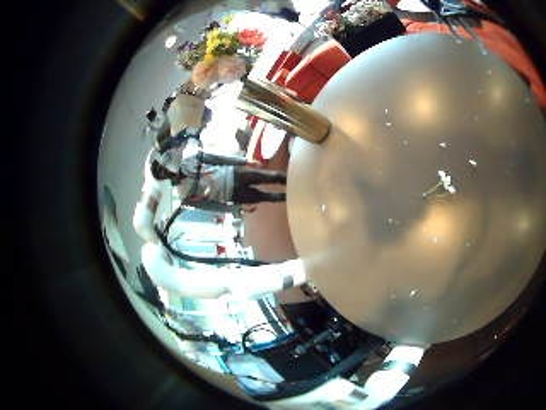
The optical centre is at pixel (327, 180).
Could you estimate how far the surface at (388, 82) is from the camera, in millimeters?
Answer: 269 mm
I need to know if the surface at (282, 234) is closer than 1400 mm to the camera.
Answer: Nope
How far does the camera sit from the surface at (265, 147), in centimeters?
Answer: 176.8 cm
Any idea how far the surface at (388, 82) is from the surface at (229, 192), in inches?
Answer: 49.9 in
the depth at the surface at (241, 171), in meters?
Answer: 1.004 m
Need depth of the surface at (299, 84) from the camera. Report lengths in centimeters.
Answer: 130.5 cm
